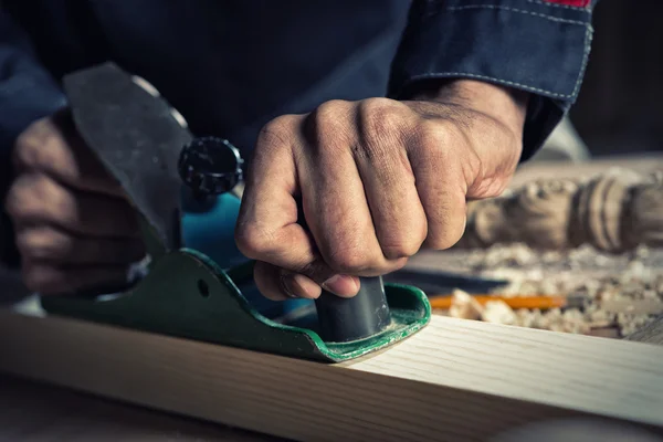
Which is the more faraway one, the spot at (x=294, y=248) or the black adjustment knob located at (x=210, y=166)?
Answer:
black adjustment knob located at (x=210, y=166)
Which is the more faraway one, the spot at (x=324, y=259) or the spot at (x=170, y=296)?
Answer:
spot at (x=170, y=296)
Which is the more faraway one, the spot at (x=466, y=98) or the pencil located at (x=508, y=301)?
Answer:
pencil located at (x=508, y=301)
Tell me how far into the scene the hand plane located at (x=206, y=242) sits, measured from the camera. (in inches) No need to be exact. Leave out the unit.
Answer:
24
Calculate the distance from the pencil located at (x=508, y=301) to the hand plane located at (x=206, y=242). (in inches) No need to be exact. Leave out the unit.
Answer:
7
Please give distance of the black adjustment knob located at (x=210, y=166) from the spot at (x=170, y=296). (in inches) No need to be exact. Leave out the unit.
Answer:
3
